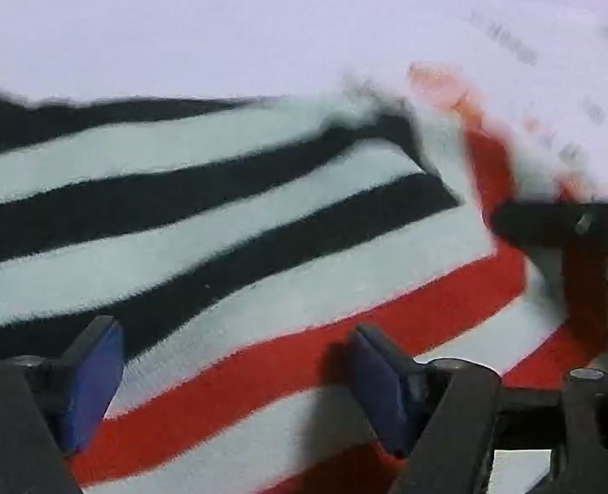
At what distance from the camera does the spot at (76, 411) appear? roughly 9.9cm
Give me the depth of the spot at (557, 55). roughly 47.5cm
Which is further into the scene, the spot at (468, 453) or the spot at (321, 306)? the spot at (321, 306)
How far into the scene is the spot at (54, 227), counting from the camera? roughly 14.8cm
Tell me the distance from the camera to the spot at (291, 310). roughly 15.8cm
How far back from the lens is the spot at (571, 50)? roughly 49.8cm
